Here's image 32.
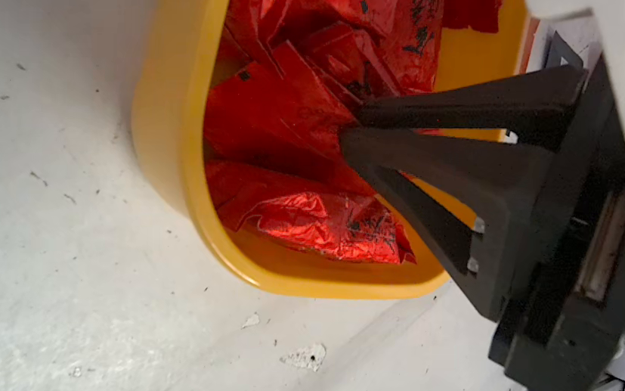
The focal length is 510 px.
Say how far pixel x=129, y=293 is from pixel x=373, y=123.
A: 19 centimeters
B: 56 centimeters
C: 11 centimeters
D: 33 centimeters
C: 11 centimeters
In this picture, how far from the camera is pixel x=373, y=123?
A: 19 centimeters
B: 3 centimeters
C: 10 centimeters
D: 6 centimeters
A: 19 centimeters
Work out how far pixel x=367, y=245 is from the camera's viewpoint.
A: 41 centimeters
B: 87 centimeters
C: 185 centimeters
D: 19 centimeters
D: 19 centimeters
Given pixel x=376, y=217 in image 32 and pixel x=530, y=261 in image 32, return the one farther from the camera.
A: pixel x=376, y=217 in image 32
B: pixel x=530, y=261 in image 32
A: pixel x=376, y=217 in image 32
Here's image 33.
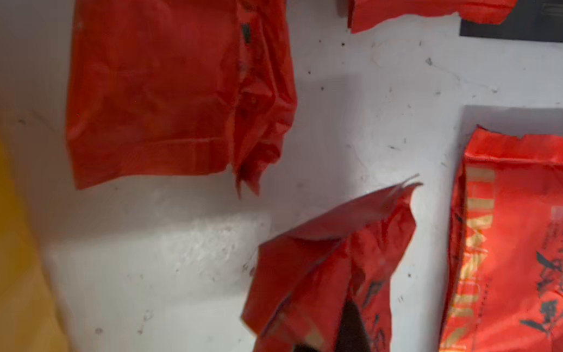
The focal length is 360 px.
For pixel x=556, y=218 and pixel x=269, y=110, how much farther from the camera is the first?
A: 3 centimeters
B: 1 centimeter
A: 3 centimeters
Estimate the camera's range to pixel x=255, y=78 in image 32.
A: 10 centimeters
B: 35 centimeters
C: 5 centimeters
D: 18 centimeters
D: 18 centimeters
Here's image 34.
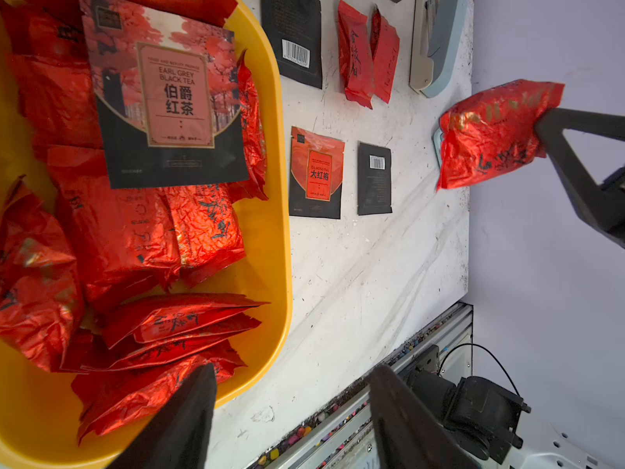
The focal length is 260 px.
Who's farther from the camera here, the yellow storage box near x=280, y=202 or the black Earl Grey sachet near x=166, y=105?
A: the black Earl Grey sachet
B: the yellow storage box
B: the yellow storage box
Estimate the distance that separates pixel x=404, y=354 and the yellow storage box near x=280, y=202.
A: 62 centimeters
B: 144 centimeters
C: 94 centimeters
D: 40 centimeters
D: 40 centimeters
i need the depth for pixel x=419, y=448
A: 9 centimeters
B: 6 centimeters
B: 6 centimeters
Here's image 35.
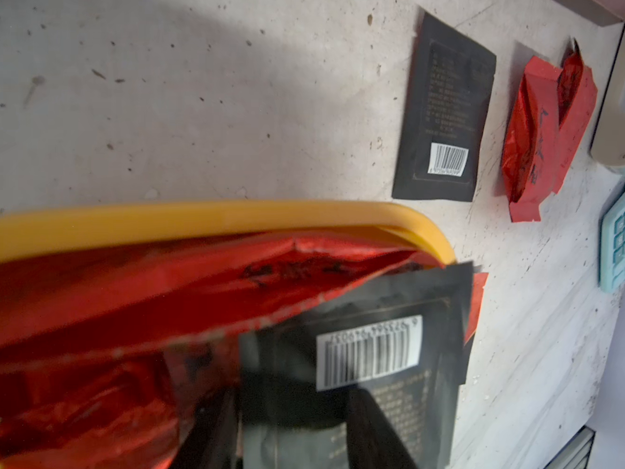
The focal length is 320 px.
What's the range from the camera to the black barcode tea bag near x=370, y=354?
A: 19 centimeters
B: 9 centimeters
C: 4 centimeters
B: 9 centimeters
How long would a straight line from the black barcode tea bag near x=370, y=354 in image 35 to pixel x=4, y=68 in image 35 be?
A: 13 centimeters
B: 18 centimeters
A: 13 centimeters
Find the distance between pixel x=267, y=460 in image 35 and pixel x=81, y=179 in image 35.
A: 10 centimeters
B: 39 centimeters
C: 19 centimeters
A: 10 centimeters
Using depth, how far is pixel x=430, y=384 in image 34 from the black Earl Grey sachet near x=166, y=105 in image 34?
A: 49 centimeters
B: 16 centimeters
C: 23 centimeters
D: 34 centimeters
A: 49 centimeters
